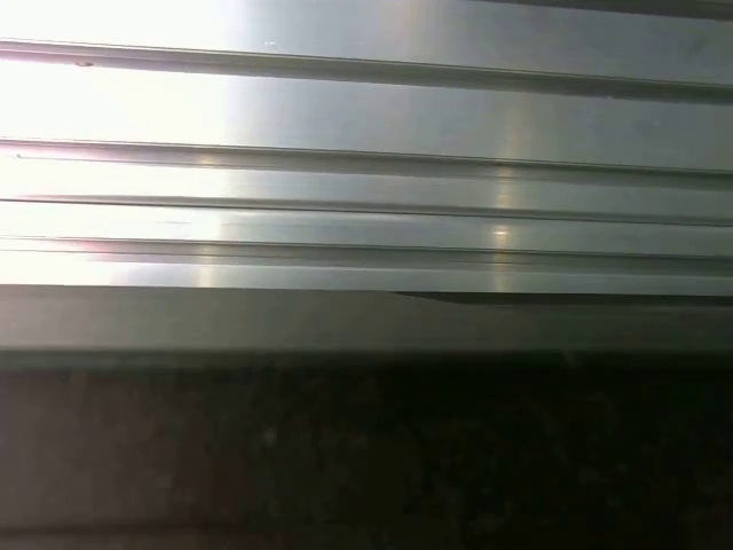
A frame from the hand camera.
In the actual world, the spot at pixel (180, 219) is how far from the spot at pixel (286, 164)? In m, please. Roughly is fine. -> 0.06 m
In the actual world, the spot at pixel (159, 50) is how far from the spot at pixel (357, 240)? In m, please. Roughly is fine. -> 0.12 m
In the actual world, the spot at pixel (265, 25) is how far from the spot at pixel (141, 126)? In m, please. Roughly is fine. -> 0.07 m
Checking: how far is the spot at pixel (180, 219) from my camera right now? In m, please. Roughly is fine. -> 0.21 m
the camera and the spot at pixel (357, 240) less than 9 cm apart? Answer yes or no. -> no
